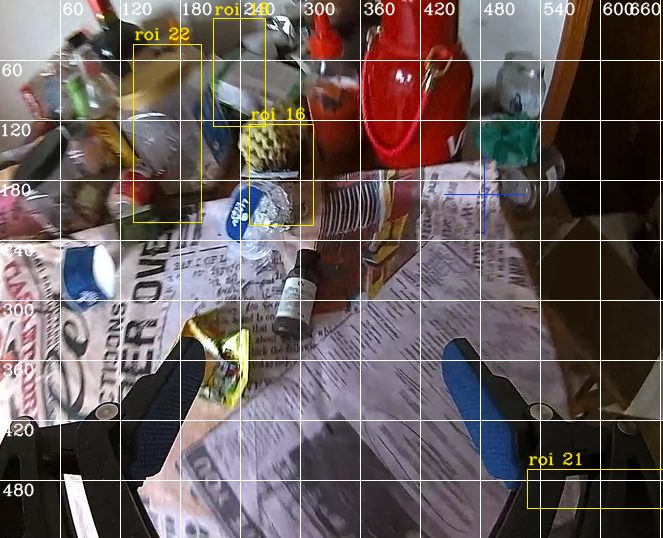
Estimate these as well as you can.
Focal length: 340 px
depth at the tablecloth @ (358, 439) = 23 centimeters.
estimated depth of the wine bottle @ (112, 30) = 28 centimeters.
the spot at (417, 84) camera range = 24 centimeters.
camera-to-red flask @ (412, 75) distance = 24 centimeters.
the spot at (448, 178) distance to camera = 30 centimeters.
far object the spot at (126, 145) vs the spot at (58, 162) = The spot at (126, 145).
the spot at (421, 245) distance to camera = 30 centimeters.
